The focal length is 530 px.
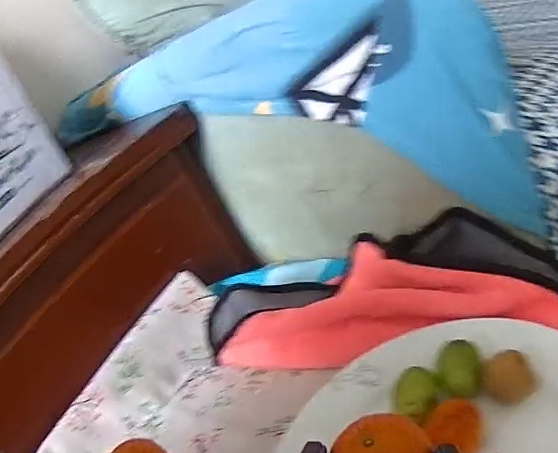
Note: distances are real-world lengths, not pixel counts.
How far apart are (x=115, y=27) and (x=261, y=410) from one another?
64.4 centimetres

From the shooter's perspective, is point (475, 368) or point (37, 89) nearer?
point (475, 368)

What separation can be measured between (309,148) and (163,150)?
146 mm

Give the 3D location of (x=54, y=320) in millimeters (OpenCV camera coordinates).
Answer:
(-197, 72, 430)

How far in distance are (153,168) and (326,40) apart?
0.22 metres

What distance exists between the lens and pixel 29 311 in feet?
1.36

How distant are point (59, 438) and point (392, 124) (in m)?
0.36

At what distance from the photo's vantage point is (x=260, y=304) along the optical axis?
0.42 metres

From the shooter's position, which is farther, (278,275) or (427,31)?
(278,275)

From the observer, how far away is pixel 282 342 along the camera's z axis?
0.38 metres

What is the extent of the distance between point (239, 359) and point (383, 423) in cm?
27.9

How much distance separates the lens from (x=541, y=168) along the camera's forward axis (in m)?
0.38

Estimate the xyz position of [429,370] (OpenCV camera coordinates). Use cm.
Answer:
(8.9, 8.5, 29.9)

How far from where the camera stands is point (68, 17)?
785mm

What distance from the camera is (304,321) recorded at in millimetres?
367

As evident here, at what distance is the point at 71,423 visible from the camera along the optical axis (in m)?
0.41

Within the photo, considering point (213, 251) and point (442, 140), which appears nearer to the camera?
point (442, 140)

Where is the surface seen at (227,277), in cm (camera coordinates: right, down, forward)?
(-5.4, 5.3, 56.2)

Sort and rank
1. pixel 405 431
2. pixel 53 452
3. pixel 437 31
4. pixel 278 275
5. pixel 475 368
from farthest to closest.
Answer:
1. pixel 278 275
2. pixel 53 452
3. pixel 437 31
4. pixel 475 368
5. pixel 405 431

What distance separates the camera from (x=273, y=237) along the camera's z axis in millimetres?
550

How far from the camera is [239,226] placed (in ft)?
1.90

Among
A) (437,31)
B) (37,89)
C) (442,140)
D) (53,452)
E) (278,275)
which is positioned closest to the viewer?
(437,31)

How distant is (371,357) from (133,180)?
0.28 meters
